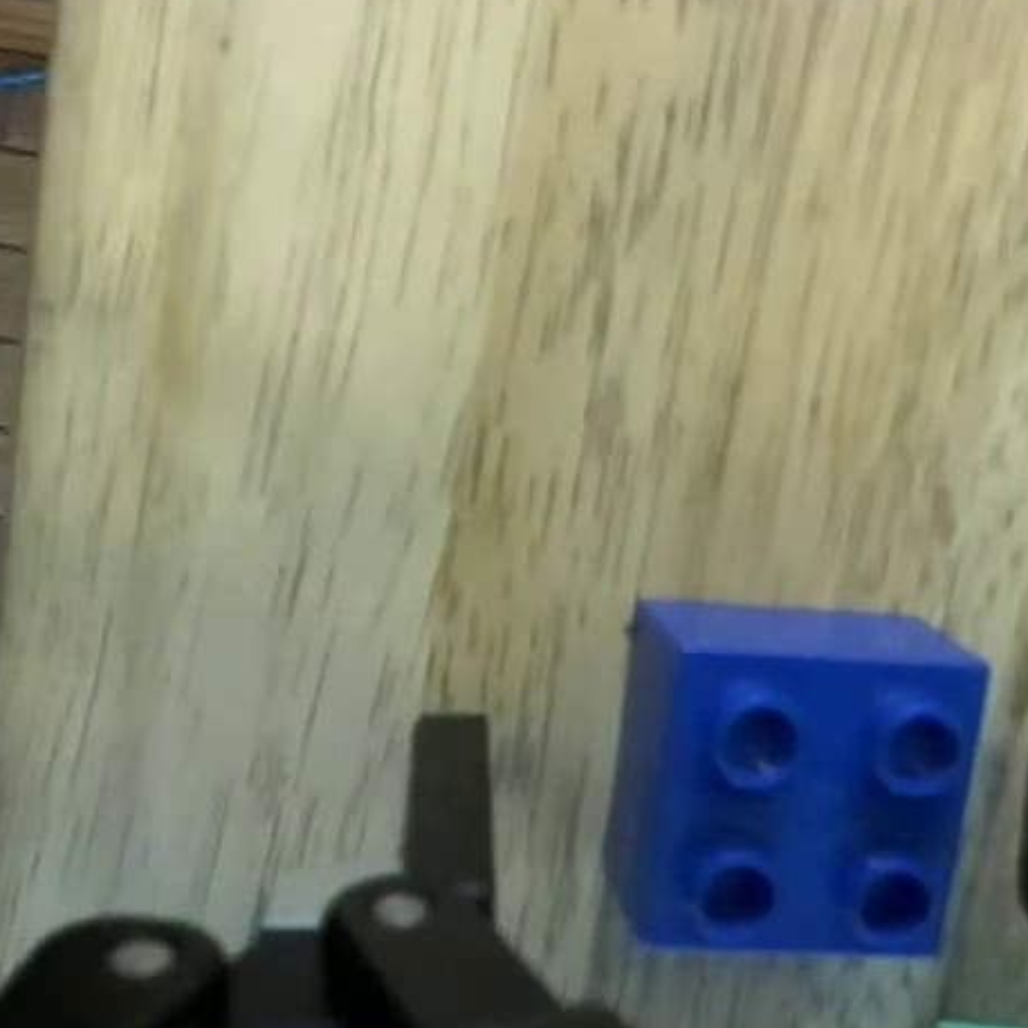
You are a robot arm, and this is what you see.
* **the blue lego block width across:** 35 mm
